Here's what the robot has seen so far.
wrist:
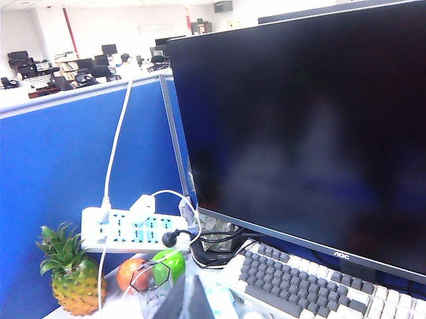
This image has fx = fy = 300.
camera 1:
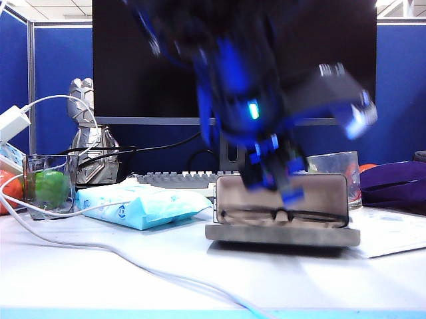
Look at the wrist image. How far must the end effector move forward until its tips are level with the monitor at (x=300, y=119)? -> Around 0.332 metres to go.
